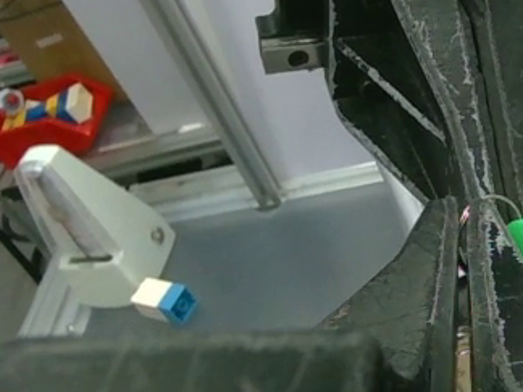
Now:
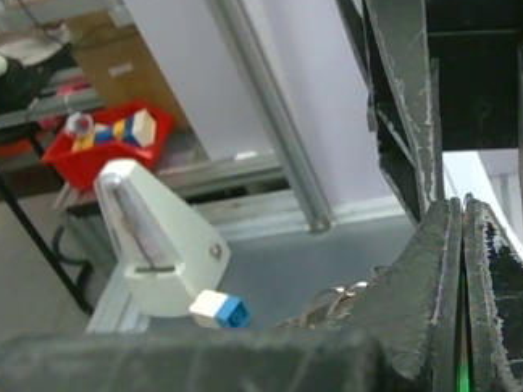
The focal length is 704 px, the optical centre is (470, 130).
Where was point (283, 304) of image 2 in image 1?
[233, 289]
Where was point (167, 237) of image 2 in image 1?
[100, 225]
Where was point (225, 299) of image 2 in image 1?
[168, 287]
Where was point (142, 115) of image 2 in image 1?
[77, 88]
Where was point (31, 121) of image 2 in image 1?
out of view
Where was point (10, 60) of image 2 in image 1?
out of view
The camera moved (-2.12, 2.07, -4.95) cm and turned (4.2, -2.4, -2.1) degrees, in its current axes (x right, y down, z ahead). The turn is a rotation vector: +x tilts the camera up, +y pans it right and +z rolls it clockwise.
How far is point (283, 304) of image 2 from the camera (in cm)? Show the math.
Same point in image 1: (233, 289)
Lens distortion: small
Without the rotation = (233, 289) rotated by (-4.2, 2.4, 2.1) degrees = (255, 333)
Shift in y = 333 - 304 = 29 px
Pixels from centre = 333 - 130 = 203 px
Depth = (focal length * move down - pixels from centre * move ahead) / shift = (704 * 2.07 - 203 * (-4.95)) / 29 = (1457.28 - (-1004.85)) / 29 = 2462.13 / 29 = 84.9 cm
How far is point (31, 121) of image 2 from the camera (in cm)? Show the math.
Same point in image 1: out of view, so can't triangulate
Depth by eye ~ 144.0 cm
